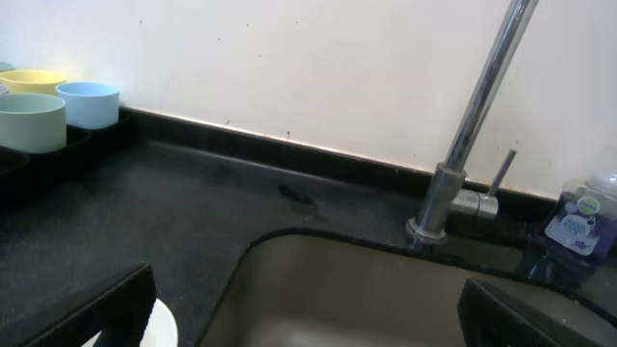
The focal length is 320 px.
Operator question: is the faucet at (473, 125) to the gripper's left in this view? No.
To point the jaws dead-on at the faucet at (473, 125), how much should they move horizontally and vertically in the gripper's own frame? 17.8 cm to the right; 3.8 cm down.
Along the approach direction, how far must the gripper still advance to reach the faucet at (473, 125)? 26.5 cm.
